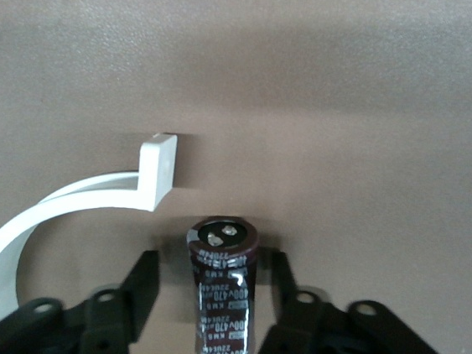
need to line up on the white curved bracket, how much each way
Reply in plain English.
Needs 5cm to the left and 5cm up to point at the white curved bracket.
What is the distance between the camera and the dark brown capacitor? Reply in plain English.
The depth is 13cm.
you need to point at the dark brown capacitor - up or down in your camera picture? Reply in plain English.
Up from the camera's view.
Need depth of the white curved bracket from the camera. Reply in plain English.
Close to 12cm.
